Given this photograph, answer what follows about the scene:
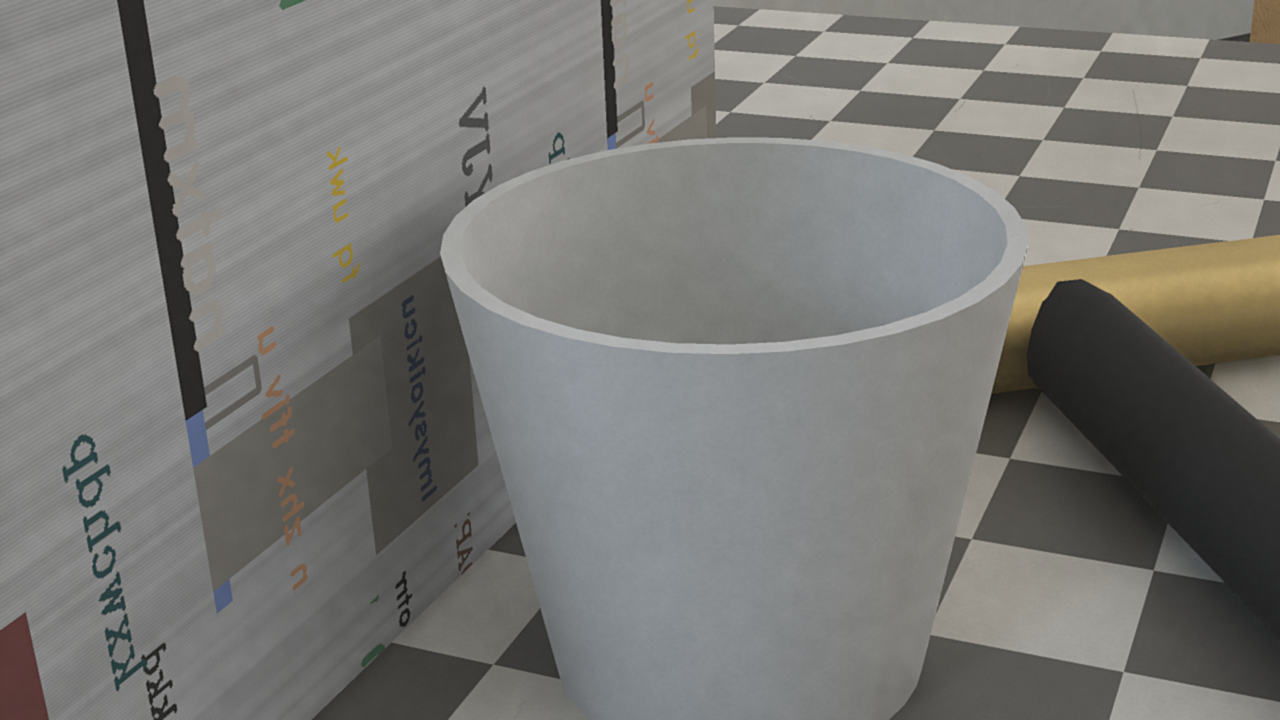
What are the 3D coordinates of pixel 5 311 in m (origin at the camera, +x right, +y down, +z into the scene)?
(-0.077, -0.006, 0.220)

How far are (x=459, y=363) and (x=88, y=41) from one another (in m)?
0.110

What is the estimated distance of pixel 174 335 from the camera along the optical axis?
0.817 ft

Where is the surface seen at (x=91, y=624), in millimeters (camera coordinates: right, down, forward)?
(-73, 35, 243)

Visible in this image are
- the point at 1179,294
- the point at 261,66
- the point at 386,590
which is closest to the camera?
the point at 261,66

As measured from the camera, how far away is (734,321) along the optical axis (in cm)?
32.3

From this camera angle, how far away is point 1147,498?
335 mm

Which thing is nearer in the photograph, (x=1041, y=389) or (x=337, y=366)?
(x=337, y=366)

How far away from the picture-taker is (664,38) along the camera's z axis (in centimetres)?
37.7

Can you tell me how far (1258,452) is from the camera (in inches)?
12.36

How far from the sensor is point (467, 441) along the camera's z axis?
0.328 m

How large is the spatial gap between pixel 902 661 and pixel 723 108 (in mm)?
327

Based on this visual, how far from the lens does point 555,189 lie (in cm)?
30.6

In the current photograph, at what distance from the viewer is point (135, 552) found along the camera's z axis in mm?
249

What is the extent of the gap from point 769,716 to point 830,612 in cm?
2.1

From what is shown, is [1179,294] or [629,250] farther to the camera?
[1179,294]

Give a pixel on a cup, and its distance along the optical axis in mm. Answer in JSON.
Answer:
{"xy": [737, 457], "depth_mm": 247}

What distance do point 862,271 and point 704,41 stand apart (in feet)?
0.336
